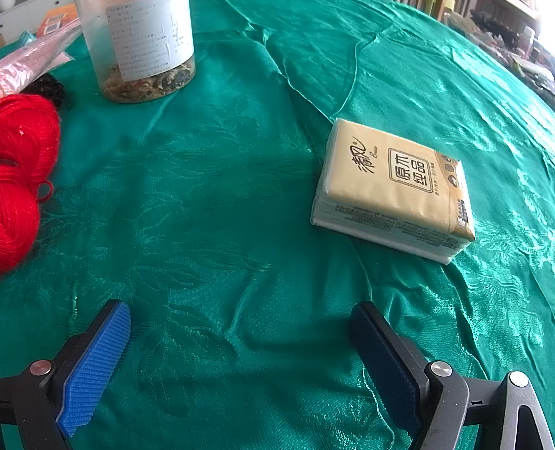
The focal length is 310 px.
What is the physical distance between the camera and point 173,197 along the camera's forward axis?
0.145 metres

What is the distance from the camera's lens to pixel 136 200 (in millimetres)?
142

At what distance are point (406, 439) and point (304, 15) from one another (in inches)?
17.31

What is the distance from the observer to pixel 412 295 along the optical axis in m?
0.124

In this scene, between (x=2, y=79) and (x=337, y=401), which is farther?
(x=2, y=79)

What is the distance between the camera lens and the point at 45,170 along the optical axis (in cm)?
13.5

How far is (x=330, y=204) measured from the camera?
12.4cm

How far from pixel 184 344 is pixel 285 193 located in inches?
3.38

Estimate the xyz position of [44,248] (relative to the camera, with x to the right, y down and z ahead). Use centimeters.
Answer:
(-11.4, 1.2, 12.0)

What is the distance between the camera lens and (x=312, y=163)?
16.6 cm

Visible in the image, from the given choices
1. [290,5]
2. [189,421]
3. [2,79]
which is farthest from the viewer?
[290,5]

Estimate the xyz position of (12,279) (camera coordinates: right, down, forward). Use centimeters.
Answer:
(-12.8, 2.8, 10.7)

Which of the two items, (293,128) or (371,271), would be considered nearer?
(371,271)

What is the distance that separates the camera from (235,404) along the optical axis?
0.094 meters

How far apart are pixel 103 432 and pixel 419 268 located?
0.488ft

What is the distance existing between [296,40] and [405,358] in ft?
0.995

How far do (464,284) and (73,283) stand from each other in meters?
0.182

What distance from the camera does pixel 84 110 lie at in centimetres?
18.7

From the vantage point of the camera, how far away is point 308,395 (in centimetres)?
9.8

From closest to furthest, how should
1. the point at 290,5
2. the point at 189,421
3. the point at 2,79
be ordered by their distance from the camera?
1. the point at 189,421
2. the point at 2,79
3. the point at 290,5

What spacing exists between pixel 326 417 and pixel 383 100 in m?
0.219

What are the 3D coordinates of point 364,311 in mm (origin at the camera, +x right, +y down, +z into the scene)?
(31, 30, 103)
